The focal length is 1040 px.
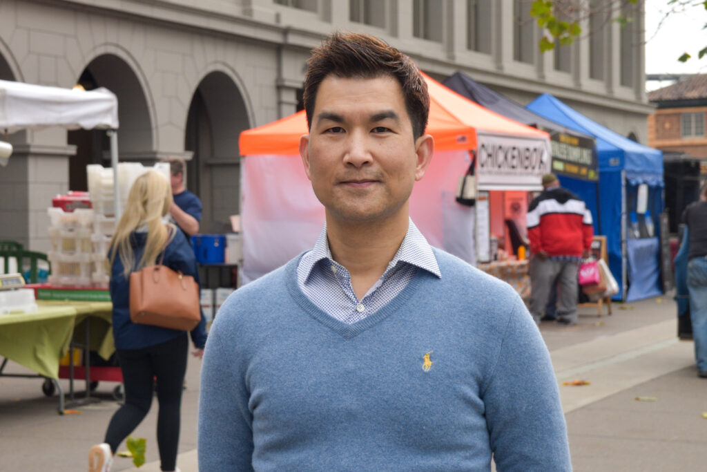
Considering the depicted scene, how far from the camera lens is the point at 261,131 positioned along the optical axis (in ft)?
44.7

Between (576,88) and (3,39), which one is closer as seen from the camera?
(3,39)

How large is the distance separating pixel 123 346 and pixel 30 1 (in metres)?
12.3

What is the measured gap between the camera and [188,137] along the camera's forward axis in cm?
2403

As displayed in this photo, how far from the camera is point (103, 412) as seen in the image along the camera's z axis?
8883mm

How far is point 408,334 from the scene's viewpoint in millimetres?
1943

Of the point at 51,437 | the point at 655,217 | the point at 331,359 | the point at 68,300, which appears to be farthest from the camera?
the point at 655,217

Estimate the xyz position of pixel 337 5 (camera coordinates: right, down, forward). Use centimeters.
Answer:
(-38, -543, 2461)

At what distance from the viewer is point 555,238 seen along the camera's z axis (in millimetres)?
15078

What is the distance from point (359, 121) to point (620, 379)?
8969mm

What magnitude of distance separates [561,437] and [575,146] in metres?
15.3

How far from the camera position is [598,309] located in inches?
663

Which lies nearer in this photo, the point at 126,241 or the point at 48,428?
the point at 126,241

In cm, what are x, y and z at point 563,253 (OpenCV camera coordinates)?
(305, 25, 1516)

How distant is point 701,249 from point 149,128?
12.0 meters

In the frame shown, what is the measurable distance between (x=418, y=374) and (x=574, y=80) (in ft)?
120

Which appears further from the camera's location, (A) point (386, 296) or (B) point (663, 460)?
(B) point (663, 460)

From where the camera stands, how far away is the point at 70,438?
7812 mm

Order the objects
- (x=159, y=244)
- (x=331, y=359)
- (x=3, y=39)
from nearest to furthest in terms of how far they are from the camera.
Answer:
1. (x=331, y=359)
2. (x=159, y=244)
3. (x=3, y=39)

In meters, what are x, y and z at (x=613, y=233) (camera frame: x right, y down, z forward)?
(4.73, -0.05, 18.98)

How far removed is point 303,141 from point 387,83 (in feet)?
0.95

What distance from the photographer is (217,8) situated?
68.8 feet

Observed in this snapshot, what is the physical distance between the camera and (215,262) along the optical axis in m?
15.0
